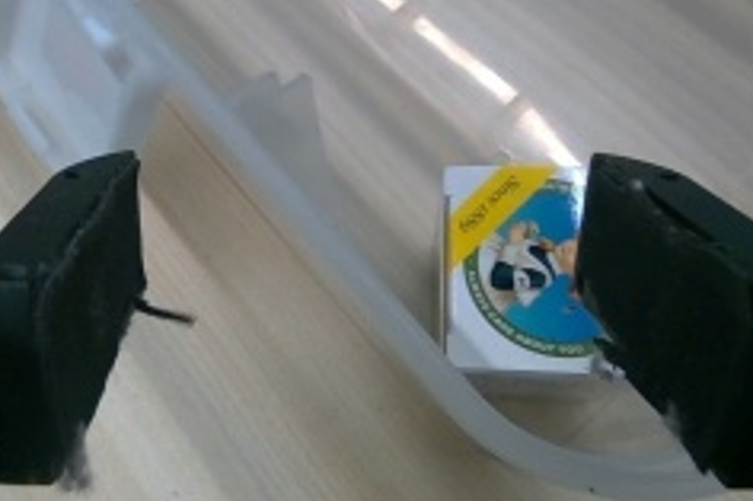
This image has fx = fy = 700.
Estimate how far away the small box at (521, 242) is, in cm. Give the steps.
Real size: about 4.5 cm
Edges: (521, 164), (521, 371)
Size in pixels = 371 - 164 = 207 px
Depth = focal length * real size / size in pixels = 700 * 4.5 / 207 = 15.2 cm
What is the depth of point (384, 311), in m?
0.21
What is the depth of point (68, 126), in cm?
18.7
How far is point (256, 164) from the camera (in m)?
0.24
